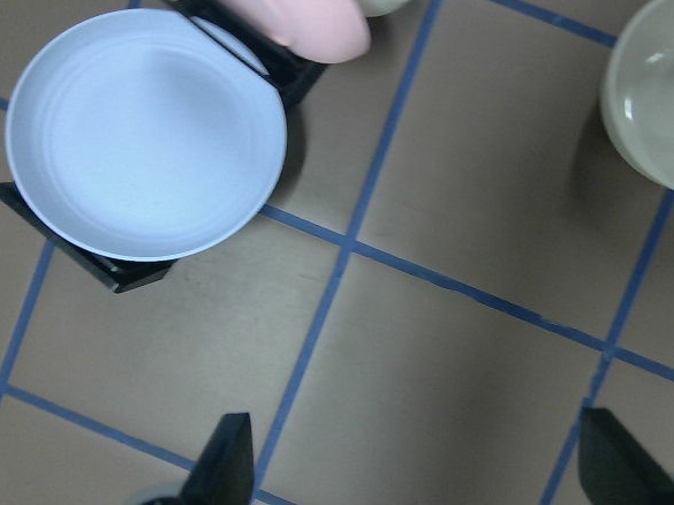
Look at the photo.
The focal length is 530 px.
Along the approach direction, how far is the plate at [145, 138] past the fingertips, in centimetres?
29.8 cm.
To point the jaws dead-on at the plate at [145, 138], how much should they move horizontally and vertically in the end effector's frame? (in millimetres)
Left 203 mm, up 101 mm.
